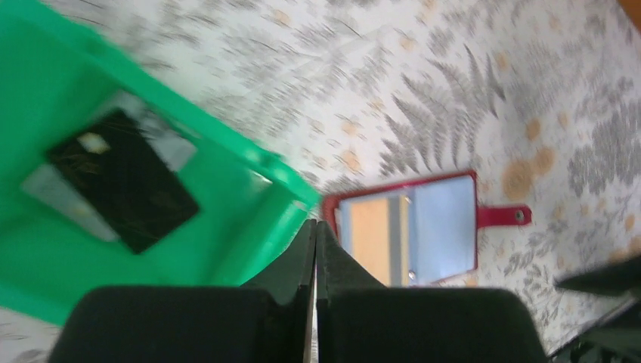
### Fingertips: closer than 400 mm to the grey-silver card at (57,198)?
Yes

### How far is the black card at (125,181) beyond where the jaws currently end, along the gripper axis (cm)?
5.5 cm

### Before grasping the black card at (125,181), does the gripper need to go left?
Yes

